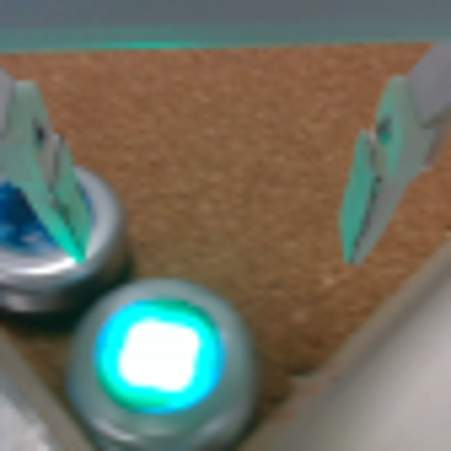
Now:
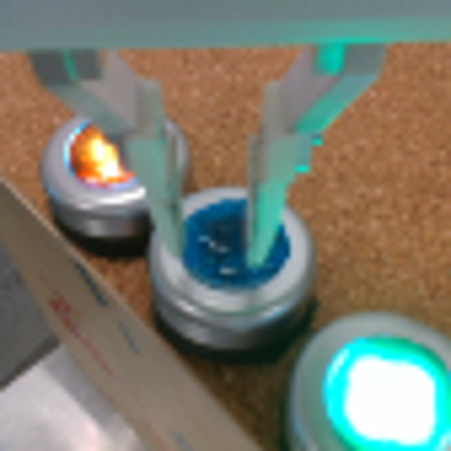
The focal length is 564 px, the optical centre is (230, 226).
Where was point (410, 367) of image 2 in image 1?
[178, 326]
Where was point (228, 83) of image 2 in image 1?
[94, 71]
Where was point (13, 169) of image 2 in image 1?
out of view
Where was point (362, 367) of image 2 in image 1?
[135, 325]
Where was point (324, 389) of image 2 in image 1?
[97, 344]
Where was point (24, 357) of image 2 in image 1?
out of view
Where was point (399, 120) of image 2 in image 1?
[248, 113]
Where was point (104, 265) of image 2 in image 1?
out of view
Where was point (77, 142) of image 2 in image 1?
out of view
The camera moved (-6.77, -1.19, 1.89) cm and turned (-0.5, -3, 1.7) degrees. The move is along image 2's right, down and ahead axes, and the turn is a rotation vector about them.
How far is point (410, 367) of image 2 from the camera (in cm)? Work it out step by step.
In image 1: (178, 326)
Lens distortion: small
Corrected for the turn = (178, 326) rotated by (0.5, 3, -1.7) degrees = (211, 322)
Disparity in x = 211 − 410 = -199 px
Pixels from centre = 211 − 230 = -19 px
Depth = (focal length × move right − pixels from centre × move ahead) / disparity = (564 × (-6.77) − (-19) × 1.89) / (-199) = (-3818.28 − (-35.91)) / (-199) = -3782.37 / (-199) = 19.0 cm
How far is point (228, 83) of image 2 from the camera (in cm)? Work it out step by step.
In image 1: (94, 71)
Lens distortion: small
Corrected for the turn = (94, 71) rotated by (0.5, 3, -1.7) degrees = (120, 71)
Disparity in x = 120 − 228 = -108 px
Pixels from centre = 120 − 230 = -110 px
Depth = (focal length × move right − pixels from centre × move ahead) / disparity = (564 × (-6.77) − (-110) × 1.89) / (-108) = (-3818.28 − (-207.9)) / (-108) = -3610.38 / (-108) = 33.4 cm
